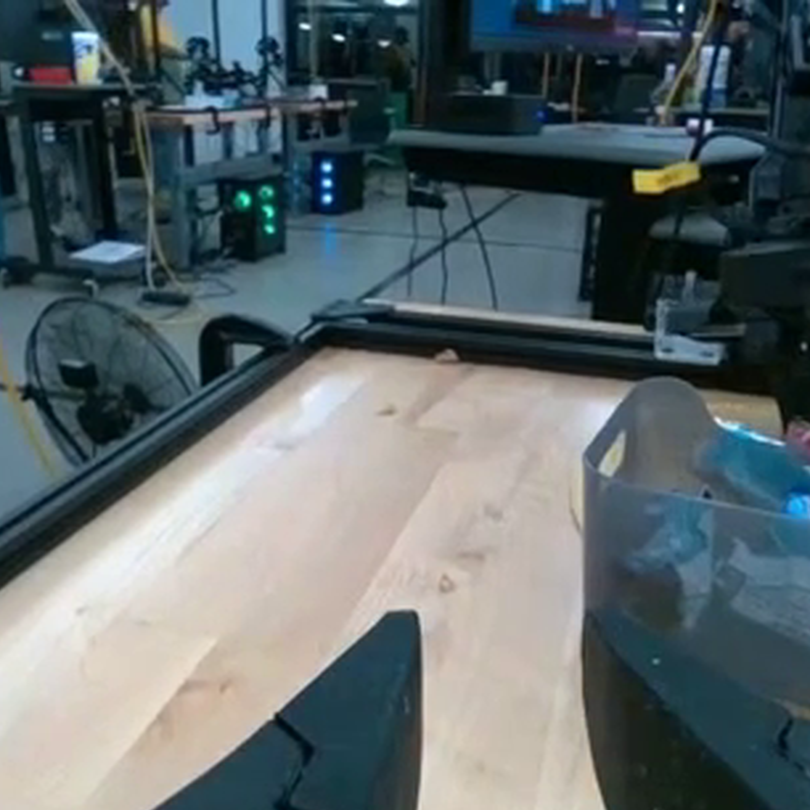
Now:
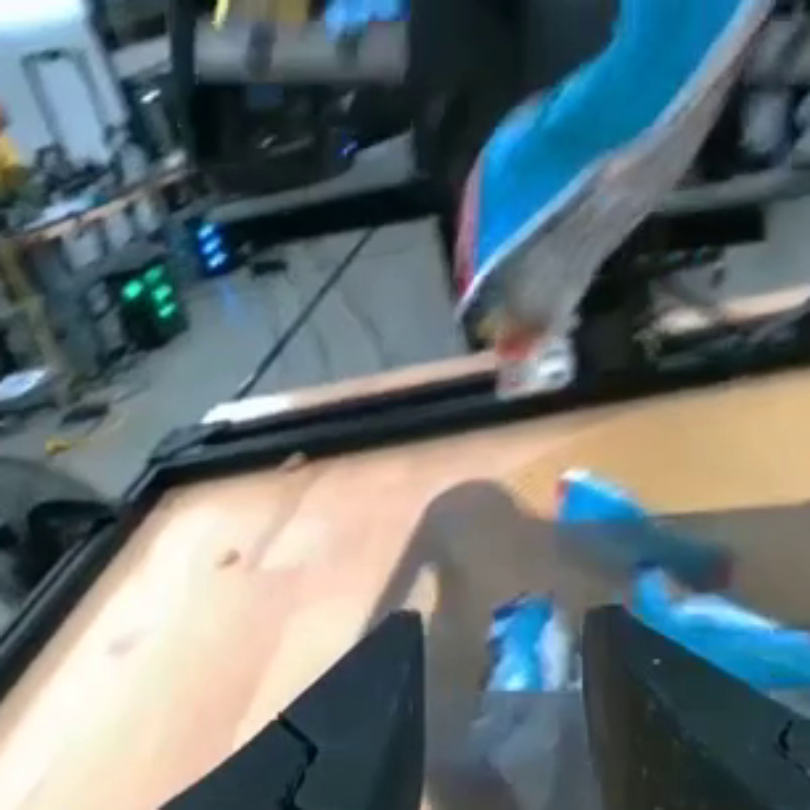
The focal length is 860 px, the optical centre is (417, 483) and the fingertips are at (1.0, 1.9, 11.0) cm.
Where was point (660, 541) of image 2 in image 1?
out of view
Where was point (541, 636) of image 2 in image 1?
[701, 519]
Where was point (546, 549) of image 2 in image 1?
[702, 464]
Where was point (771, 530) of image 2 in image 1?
out of view
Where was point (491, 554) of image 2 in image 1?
[662, 449]
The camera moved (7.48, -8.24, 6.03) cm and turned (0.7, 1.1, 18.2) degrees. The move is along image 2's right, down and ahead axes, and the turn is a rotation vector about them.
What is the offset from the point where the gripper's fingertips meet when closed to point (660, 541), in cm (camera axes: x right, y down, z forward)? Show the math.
Same point in image 1: out of view, so can't triangulate
Depth by eye ≈ 35.3 cm
Right of the camera = (x - centre x) · depth / focal length = (660 - 417) · 35.3 / 860 = 10.0 cm
Down from the camera = (y - centre y) · depth / focal length = (541 - 483) · 35.3 / 860 = 2.4 cm
From the fingertips = (right, down, depth) - fingertips = (10.0, 2.4, 35.3) - (1.0, 1.9, 11.0) = (9.0, 0.5, 24.3) cm
Is that point where the fingertips would close? no
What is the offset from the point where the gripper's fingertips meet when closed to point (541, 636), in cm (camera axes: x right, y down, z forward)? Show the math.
Same point in image 1: (701, 519)
Lens distortion: small
Corrected for the turn = (701, 519) rotated by (-0.7, -1.1, -18.2) degrees = (682, 442)
Shift in y = 442 - 636 = -194 px
Pixels from centre = 442 - 483 = -41 px
Depth = (focal length · move down - pixels from centre · move ahead) / shift = (860 · (-8.24) - (-41) · 6.03) / (-194) = (-7086.4 - (-247.23)) / (-194) = -6839.17 / (-194) = 35.3 cm
Right of the camera = (x - centre x) · depth / focal length = (541 - 417) · 35.3 / 860 = 5.1 cm
Down from the camera = (y - centre y) · depth / focal length = (636 - 483) · 35.3 / 860 = 6.3 cm
From the fingertips = (right, down, depth) - fingertips = (5.1, 6.3, 35.3) - (1.0, 1.9, 11.0) = (4.1, 4.4, 24.3) cm
Is that point where the fingertips would close? no
